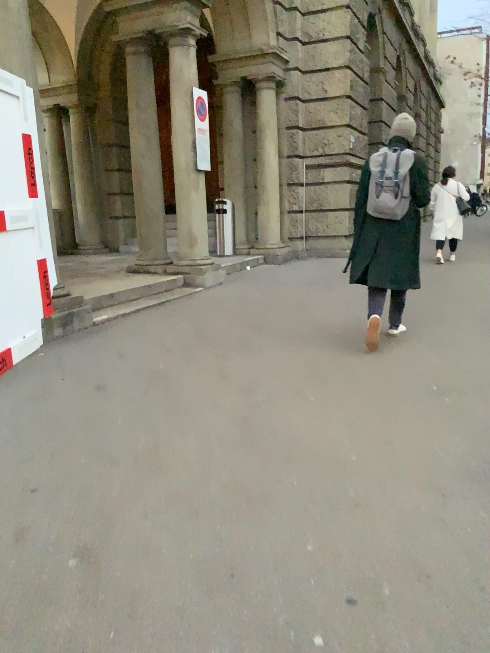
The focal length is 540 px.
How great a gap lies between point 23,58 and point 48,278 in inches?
77.0

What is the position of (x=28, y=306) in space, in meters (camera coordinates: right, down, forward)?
(-1.71, -0.10, 4.29)

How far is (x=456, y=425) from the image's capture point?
9.43ft

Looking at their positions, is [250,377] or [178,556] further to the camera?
[250,377]

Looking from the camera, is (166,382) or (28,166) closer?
(166,382)

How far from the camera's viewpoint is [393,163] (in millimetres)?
4070

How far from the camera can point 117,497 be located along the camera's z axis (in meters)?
2.22

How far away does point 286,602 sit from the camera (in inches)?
64.6

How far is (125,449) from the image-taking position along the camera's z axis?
2.66 meters

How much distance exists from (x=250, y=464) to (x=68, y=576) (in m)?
0.96

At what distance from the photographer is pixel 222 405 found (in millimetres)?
3191

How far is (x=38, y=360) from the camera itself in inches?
163

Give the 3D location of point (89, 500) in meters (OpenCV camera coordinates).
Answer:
(-0.63, 0.73, 2.20)

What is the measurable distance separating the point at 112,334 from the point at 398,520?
336 cm

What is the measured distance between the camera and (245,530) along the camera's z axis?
199 centimetres

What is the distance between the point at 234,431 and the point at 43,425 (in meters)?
1.05

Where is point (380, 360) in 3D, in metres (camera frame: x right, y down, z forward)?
(1.01, 0.30, 4.03)

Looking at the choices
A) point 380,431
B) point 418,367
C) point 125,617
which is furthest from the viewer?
point 418,367

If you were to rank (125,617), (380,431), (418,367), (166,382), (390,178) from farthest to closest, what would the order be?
1. (390,178)
2. (418,367)
3. (166,382)
4. (380,431)
5. (125,617)

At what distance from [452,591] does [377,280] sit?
9.22ft

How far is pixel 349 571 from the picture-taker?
69.2 inches

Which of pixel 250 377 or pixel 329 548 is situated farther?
pixel 250 377

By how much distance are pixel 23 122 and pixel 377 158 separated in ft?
8.98
